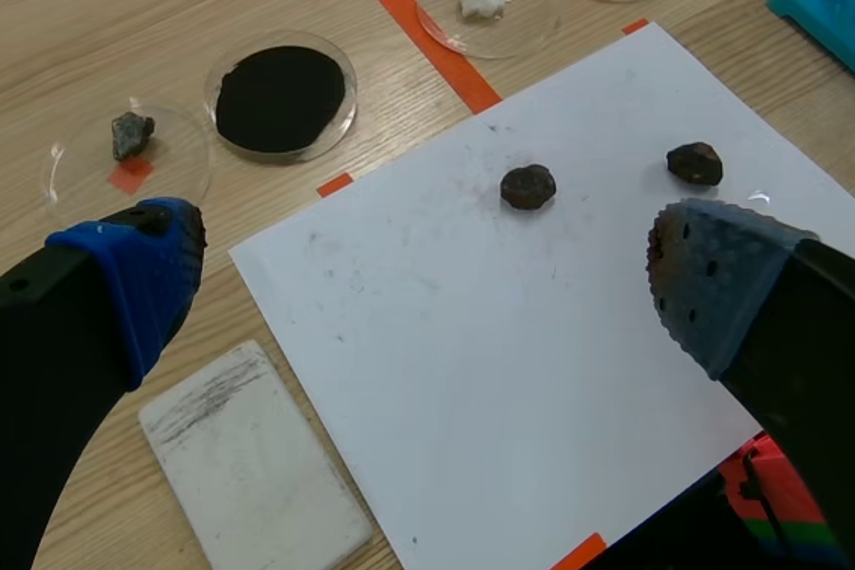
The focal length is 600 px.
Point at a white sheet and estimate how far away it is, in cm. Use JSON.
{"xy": [493, 360], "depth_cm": 28.7}
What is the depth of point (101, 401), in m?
0.090
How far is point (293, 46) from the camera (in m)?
0.375
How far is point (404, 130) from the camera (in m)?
0.347
